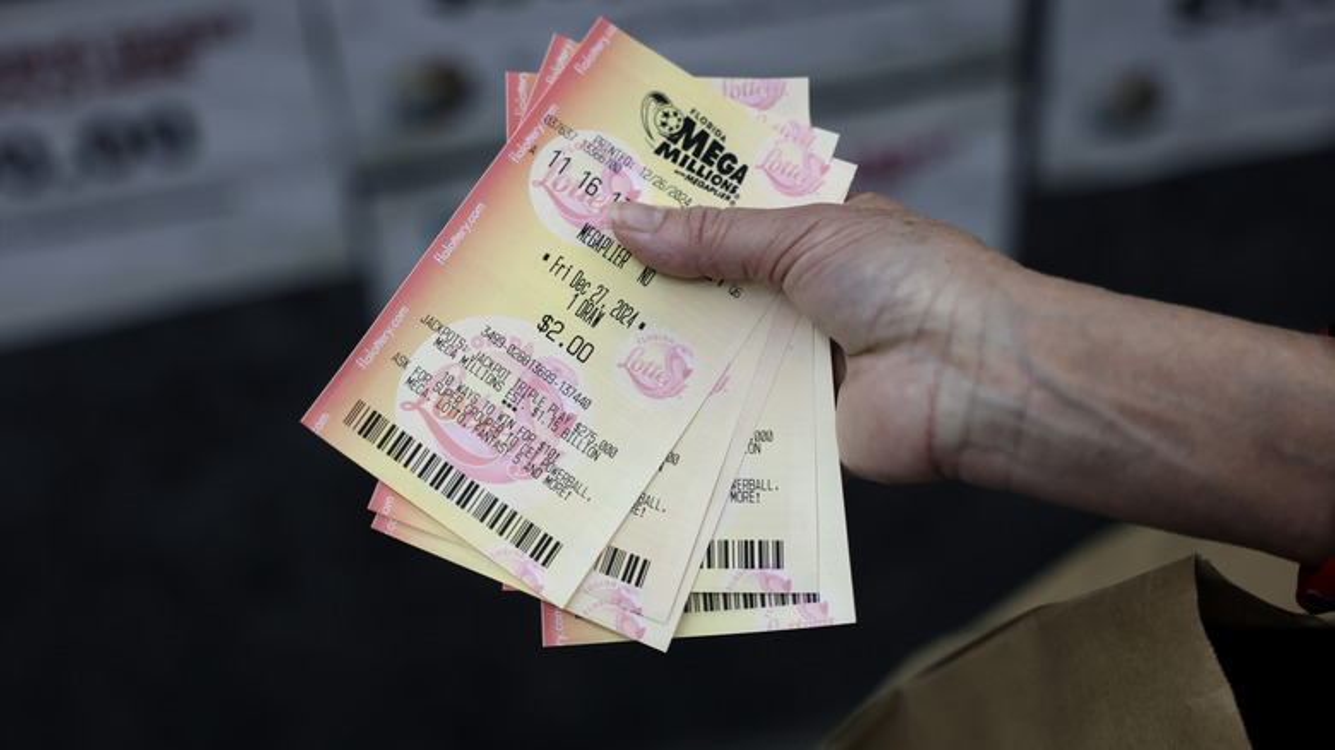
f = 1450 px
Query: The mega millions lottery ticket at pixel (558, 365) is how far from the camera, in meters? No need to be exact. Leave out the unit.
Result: 0.37
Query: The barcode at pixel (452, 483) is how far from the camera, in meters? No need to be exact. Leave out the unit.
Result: 0.37
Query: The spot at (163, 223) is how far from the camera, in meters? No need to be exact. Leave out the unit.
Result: 0.52
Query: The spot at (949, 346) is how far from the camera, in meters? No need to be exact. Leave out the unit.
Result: 0.37
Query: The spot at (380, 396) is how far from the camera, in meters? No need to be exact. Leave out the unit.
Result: 0.37
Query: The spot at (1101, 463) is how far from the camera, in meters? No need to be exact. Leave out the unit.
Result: 0.37
